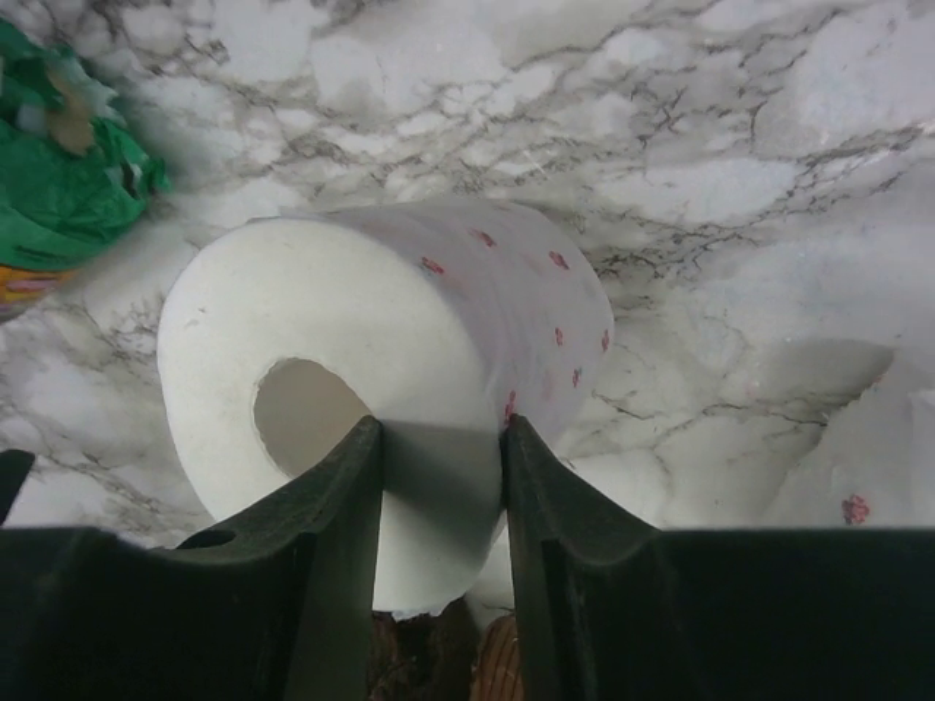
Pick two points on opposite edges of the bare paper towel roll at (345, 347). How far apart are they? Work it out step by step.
Real size ≈ 8.8 cm
Edge pixels: (193, 260), (498, 434)
Size in pixels = sqrt((498 - 193)^2 + (434 - 260)^2) = 351 px
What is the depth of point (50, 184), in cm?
26.5
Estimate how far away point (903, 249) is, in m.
0.217
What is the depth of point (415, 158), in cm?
26.9
